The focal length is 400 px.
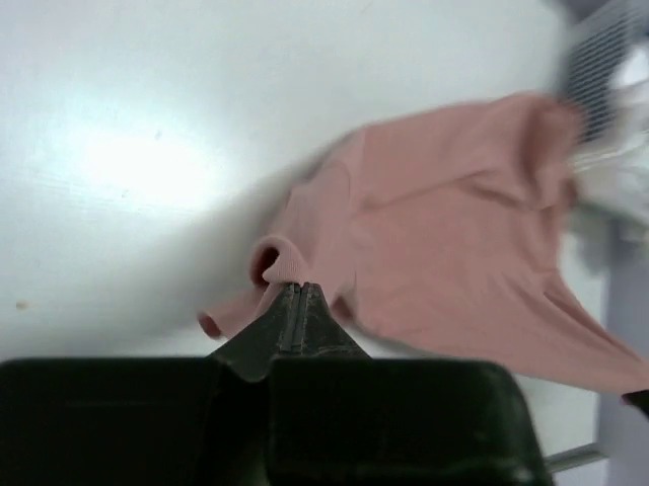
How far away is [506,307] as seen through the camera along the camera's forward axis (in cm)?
46.6

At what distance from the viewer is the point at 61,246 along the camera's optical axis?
27.4 cm

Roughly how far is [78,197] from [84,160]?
0.027 metres

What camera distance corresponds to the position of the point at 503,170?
0.480m

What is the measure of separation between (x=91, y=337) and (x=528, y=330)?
443 millimetres

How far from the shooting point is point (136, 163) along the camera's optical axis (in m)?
0.298

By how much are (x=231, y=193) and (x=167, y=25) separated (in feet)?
0.455

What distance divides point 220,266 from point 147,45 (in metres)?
0.180

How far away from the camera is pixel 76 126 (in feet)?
0.910

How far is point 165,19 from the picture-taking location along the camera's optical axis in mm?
307

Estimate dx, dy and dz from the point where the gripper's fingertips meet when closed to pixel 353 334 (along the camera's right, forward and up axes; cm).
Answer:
(4.2, 25.3, -7.2)

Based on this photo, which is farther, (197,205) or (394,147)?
(394,147)

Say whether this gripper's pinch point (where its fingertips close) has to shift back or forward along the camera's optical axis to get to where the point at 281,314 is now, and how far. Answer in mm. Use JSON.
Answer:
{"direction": "back", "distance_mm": 42}

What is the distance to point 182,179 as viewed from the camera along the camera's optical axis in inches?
12.44

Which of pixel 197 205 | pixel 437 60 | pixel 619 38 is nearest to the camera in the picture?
pixel 197 205

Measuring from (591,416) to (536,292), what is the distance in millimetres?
391

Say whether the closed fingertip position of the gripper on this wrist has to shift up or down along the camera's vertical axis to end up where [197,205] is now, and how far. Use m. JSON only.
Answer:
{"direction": "up", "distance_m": 0.051}

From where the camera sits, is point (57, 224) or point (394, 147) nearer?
point (57, 224)

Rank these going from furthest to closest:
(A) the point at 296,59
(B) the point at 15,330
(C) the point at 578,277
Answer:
(C) the point at 578,277, (A) the point at 296,59, (B) the point at 15,330

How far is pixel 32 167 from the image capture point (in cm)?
26.5

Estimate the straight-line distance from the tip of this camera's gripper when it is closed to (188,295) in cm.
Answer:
19.8

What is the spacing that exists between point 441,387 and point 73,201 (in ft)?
1.010

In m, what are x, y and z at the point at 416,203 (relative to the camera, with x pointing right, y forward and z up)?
(0.108, 0.433, 0.048)

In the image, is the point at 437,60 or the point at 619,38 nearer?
the point at 437,60

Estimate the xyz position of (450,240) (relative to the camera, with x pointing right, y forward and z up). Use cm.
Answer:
(15.3, 45.3, 0.7)

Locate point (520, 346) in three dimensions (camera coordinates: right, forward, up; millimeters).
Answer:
(229, 444, -112)

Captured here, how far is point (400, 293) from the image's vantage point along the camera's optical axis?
417 millimetres
